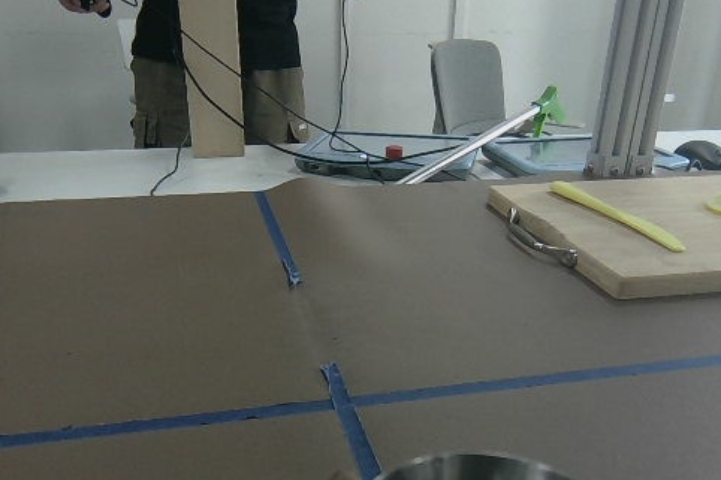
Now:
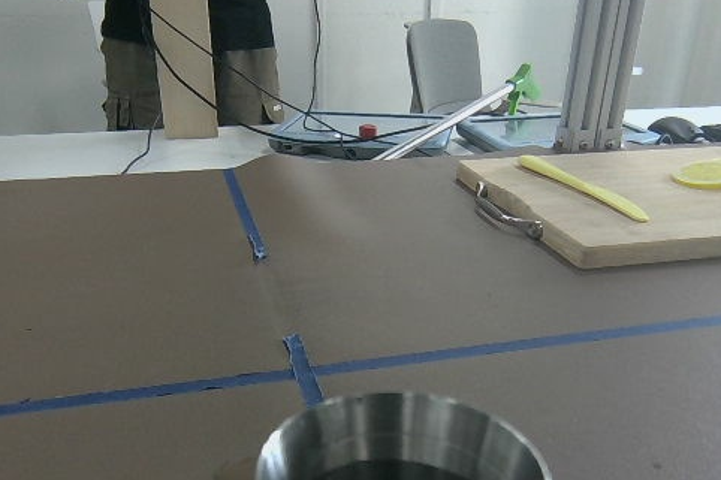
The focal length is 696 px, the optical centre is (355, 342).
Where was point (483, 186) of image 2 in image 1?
[516, 212]
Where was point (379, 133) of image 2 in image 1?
[405, 154]
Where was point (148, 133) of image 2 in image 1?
[177, 152]
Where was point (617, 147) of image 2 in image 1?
[647, 173]
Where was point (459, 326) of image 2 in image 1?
[497, 357]
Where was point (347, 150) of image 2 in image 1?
[374, 171]
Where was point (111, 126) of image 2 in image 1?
[138, 143]
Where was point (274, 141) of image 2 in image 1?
[300, 160]
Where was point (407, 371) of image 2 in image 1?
[446, 404]
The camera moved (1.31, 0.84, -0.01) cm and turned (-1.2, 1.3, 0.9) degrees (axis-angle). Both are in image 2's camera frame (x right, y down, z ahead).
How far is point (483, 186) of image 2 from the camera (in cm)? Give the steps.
In image 1: (516, 212)
Lens distortion: small
Without the rotation = (516, 212) rotated by (1.2, -1.3, -0.9) degrees = (498, 195)
Parallax in x = 498 - 483 = 15 px
Pixels from centre = 498 - 355 = 143 px
Depth = (focal length * move right - pixels from centre * move ahead) / parallax = (696 * 1.31 - 143 * (-0.01)) / 15 = (911.76 - (-1.43)) / 15 = 913.19 / 15 = 60.9 cm
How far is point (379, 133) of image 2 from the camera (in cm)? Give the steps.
In image 1: (405, 154)
Lens distortion: small
Without the rotation = (405, 154) rotated by (1.2, -1.3, -0.9) degrees = (386, 138)
Parallax in x = 386 - 379 = 7 px, too small to triangulate
Estimated depth ≈ 115.3 cm
